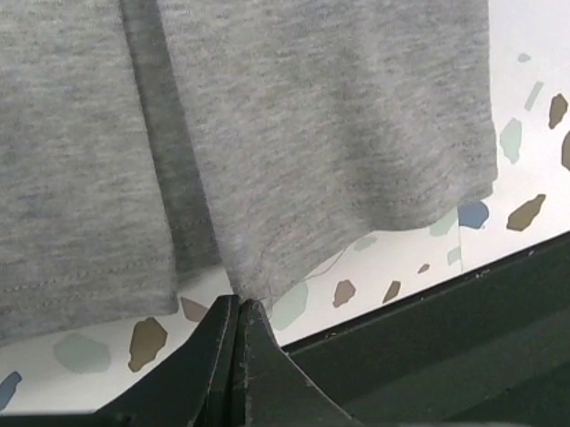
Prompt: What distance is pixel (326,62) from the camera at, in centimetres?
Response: 15.9 cm

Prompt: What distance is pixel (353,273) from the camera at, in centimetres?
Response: 19.5 cm

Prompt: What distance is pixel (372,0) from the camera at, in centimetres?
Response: 15.8 cm

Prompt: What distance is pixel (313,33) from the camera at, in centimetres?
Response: 15.5 cm

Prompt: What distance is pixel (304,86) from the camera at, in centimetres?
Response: 16.0 cm

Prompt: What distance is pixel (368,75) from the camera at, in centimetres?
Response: 16.3 cm

